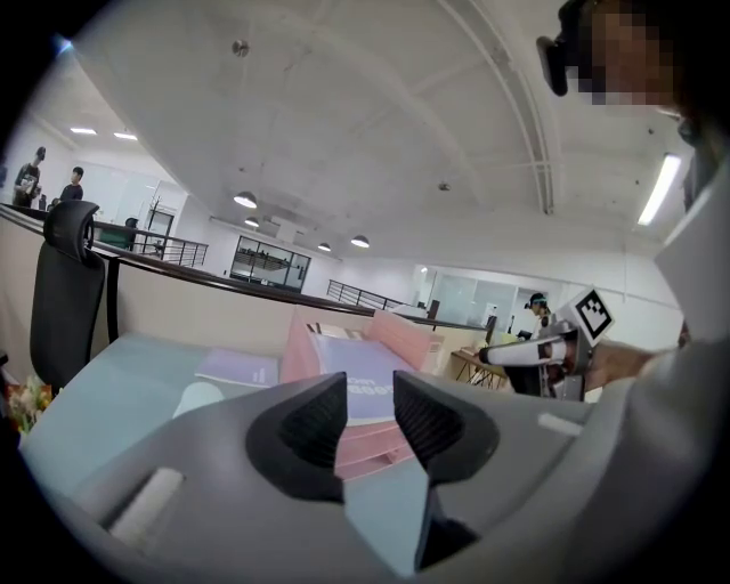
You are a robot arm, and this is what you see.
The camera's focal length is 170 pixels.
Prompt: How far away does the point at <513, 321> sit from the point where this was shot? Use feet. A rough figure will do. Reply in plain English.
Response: Looking through the camera, the point at <513, 321> is about 14 ft away.

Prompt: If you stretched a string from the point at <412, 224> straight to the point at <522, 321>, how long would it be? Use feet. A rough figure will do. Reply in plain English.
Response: The distance separating the point at <412, 224> and the point at <522, 321> is roughly 15 ft.

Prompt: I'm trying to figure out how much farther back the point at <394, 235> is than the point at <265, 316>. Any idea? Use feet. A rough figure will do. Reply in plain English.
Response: The range offset of the point at <394, 235> beyond the point at <265, 316> is 15 ft.

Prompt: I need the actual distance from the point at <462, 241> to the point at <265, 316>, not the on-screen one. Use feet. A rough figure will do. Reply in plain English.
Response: The estimated distance from the point at <265, 316> to the point at <462, 241> is 14 ft.

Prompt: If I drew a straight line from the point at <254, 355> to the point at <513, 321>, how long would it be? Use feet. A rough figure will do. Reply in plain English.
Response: The 3D distance between the point at <254, 355> and the point at <513, 321> comes to 20 ft.

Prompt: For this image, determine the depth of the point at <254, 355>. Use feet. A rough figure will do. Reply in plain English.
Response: The camera sees the point at <254, 355> at a depth of 2 ft.

